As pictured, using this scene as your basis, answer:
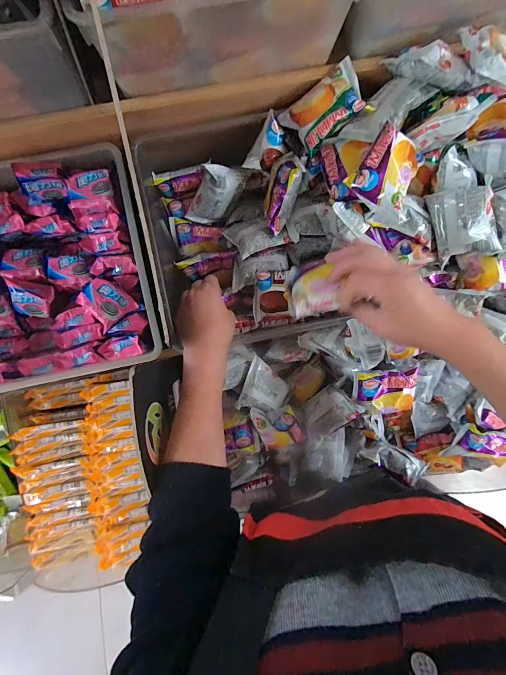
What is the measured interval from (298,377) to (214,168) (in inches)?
13.39

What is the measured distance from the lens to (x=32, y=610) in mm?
1309

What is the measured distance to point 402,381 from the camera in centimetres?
45.2

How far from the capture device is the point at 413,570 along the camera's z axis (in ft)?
0.697

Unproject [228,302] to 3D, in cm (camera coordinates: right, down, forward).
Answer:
(-3.7, -5.4, 49.2)

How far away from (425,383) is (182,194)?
18.50 inches

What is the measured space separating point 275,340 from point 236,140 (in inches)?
11.53

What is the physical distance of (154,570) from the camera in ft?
0.911

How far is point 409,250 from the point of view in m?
0.424

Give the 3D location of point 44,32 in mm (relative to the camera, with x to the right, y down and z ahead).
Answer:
(-193, -282, 299)

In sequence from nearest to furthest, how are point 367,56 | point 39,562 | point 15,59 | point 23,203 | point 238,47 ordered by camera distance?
point 15,59
point 238,47
point 367,56
point 23,203
point 39,562

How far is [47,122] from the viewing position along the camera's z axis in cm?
41.5

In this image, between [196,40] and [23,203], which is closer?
[196,40]

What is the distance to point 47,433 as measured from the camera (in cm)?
51.9

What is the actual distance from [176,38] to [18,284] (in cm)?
36.8

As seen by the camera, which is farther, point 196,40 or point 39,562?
point 39,562

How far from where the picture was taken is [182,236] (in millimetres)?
515

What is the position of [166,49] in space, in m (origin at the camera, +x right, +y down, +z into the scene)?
(-0.092, -0.307, 0.344)

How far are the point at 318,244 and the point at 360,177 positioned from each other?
130 mm

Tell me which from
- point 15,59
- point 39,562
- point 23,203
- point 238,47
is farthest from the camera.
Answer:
point 39,562

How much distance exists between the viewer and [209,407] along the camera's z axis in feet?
1.194

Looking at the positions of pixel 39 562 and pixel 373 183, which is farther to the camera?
pixel 39 562

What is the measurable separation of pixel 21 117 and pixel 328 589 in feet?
1.930
